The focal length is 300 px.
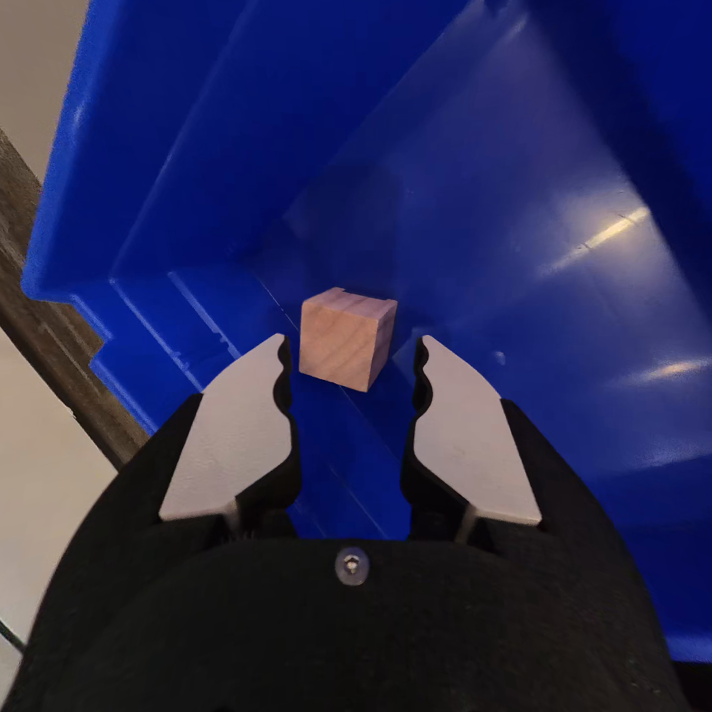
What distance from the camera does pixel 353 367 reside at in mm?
145

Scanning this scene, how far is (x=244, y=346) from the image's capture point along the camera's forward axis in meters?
0.160

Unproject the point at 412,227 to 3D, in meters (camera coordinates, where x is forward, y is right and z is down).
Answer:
(0.149, 0.028, -0.064)

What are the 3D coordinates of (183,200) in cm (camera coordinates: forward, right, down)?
(11.4, -6.6, -6.0)

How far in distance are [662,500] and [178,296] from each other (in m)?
0.271

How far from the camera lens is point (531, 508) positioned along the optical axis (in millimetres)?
62

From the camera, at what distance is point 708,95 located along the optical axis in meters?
0.096

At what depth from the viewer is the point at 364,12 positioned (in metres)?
0.092

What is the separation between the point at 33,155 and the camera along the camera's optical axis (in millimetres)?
219

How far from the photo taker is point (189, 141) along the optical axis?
9.5cm

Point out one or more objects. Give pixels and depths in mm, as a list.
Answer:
- plain wooden cube (344, 342): 142 mm

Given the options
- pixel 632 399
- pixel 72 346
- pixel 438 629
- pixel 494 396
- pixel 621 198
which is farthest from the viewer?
pixel 72 346

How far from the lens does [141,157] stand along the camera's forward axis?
0.090 meters

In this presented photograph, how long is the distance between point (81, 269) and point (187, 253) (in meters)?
0.042

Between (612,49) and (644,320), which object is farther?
(644,320)

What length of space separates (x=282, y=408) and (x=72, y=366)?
230.8 centimetres

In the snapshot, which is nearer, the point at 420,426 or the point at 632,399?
the point at 420,426

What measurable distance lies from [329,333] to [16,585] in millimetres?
2413
